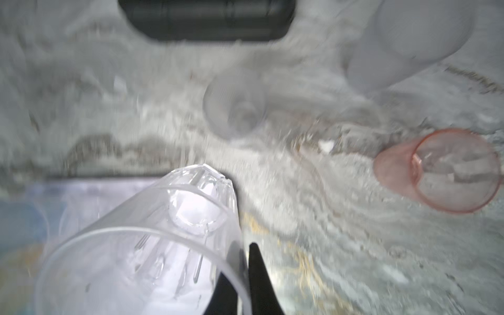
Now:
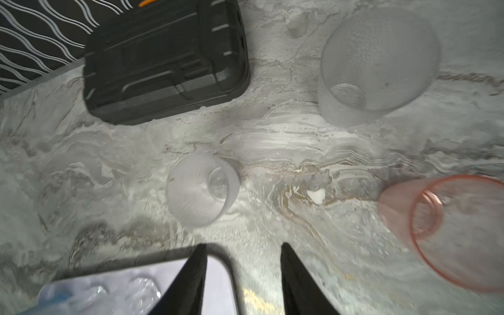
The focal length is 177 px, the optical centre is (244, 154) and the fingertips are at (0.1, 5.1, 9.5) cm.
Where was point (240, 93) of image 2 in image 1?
[279, 37]
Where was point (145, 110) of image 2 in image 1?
[182, 26]
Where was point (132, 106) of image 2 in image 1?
[172, 17]
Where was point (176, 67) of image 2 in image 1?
out of view
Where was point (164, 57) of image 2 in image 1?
out of view
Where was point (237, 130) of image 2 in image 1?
[267, 73]
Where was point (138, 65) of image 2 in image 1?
out of view
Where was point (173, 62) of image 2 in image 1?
out of view
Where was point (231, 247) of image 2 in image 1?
[240, 177]
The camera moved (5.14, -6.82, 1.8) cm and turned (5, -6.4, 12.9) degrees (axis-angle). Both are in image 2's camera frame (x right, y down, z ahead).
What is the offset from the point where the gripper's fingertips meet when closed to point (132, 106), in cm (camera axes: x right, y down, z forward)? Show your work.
Match in image 1: (172, 17)
Lens distortion: small, but non-square pixels can throw off triangulation
Depth by eye: about 24.3 cm
Right of the camera: about -15.3 cm
Down from the camera: about -6.1 cm
From the fingertips = (right, down, depth) - fingertips = (-15.3, -6.1, 24.3) - (0.1, 5.1, 9.5) = (-15.4, -11.2, 14.8) cm
Is that point where the fingertips would close? no
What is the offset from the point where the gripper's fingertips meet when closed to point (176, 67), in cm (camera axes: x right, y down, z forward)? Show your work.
Match in image 1: out of view, so can't triangulate
Depth by eye: about 22.0 cm
Right of the camera: about -8.5 cm
Down from the camera: about -10.0 cm
From the fingertips = (right, down, depth) - fingertips = (-8.5, -10.0, 22.0) - (0.1, 5.1, 9.5) = (-8.6, -15.1, 12.5) cm
Is that point where the fingertips would close? no
